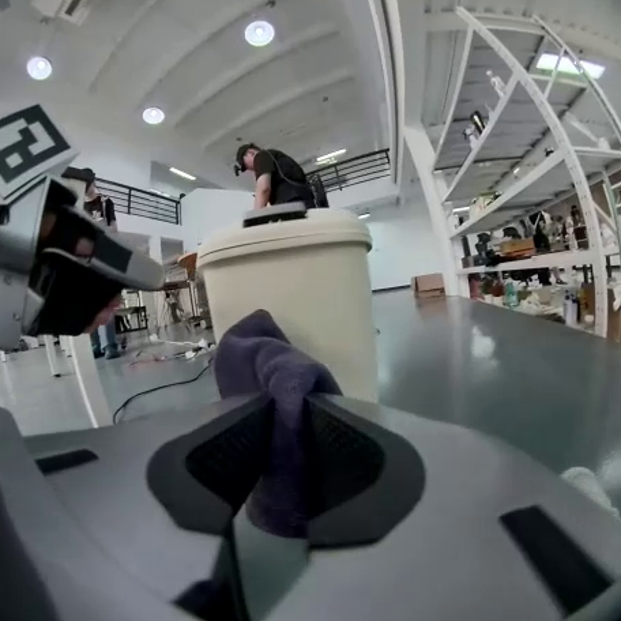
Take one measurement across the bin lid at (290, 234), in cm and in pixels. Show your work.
Real size ≈ 17.3 cm
Edge pixels: (202, 244), (366, 226)
Size in the image = √((366 − 202)² + (244 − 226)²) = 165 px
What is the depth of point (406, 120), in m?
1.983
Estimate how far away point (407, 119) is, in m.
1.955
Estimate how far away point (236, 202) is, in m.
4.462
